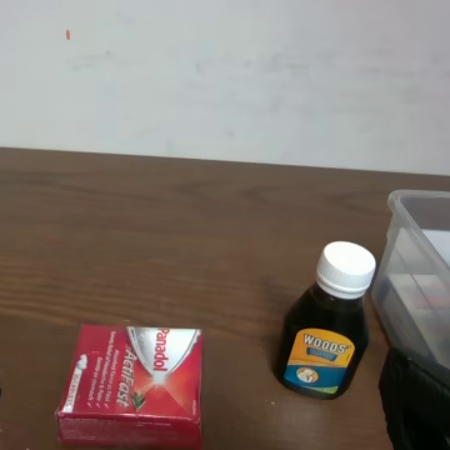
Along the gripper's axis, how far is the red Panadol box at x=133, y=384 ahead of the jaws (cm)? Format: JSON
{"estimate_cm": 11.0}
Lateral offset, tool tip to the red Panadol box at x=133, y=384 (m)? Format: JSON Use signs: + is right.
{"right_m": -0.028}
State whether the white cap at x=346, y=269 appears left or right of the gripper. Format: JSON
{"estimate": "right"}
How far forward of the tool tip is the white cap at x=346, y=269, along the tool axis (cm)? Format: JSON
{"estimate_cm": 12.3}
